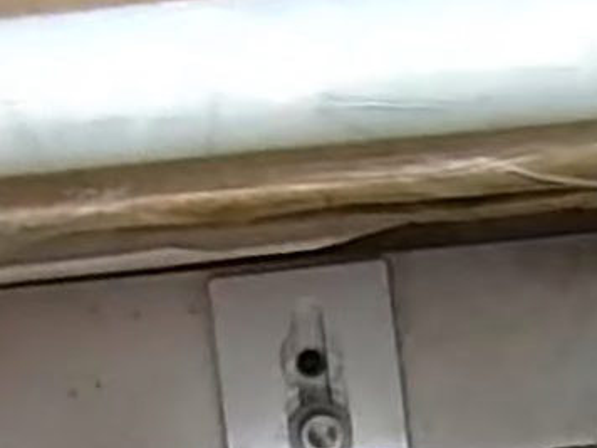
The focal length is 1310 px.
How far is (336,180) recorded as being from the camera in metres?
0.204

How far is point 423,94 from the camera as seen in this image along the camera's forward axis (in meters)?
0.197

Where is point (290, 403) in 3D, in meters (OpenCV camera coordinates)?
(-0.002, 0.037, 0.272)

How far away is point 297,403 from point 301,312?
1.9 cm

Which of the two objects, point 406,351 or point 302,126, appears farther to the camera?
point 406,351

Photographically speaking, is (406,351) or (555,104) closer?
(555,104)

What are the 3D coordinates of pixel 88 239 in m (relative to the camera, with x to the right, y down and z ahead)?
(-0.033, 0.002, 0.207)

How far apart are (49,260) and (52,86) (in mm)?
30

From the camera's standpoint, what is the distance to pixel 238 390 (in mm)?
273

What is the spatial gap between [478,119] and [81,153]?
0.060m

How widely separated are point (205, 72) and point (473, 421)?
0.384 ft

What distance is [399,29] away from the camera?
0.658ft

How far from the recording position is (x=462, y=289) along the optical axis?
28.1 centimetres

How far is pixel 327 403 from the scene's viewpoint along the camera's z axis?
0.273 meters

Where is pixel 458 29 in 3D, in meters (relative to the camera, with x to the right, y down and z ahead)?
(0.025, -0.030, 0.200)

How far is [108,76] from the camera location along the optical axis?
7.74 inches

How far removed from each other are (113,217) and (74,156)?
1.3cm

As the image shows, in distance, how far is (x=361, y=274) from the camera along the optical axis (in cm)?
27.4

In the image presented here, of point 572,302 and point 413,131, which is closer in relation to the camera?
point 413,131

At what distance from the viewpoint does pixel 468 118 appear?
19.8 centimetres
